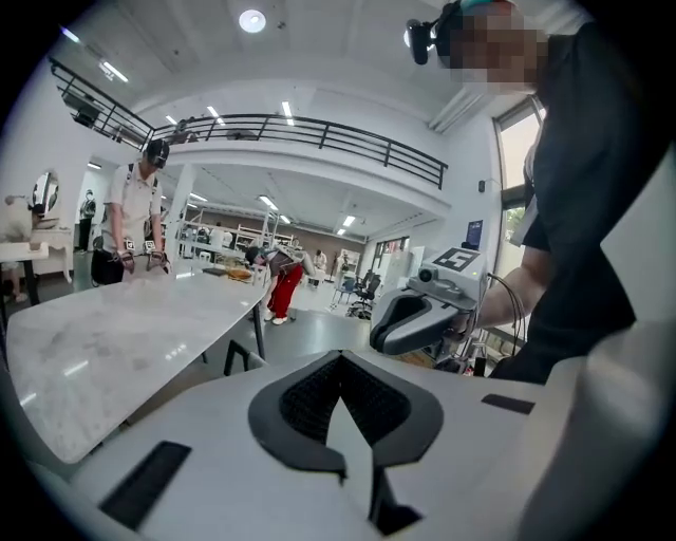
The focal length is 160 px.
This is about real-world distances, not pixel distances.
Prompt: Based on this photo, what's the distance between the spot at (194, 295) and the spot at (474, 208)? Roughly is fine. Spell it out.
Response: three hundred fifty-three centimetres

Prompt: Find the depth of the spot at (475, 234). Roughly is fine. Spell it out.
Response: two hundred two centimetres

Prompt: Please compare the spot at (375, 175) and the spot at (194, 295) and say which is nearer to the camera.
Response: the spot at (194, 295)

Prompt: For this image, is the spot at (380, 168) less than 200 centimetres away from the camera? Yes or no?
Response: no

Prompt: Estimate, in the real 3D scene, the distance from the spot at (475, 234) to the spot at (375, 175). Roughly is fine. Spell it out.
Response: one hundred ninety-six centimetres

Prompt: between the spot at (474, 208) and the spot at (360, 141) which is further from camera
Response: the spot at (360, 141)

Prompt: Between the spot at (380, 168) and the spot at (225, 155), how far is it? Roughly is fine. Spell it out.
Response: three hundred one centimetres

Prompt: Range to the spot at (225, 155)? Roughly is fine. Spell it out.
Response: two hundred thirty-two centimetres

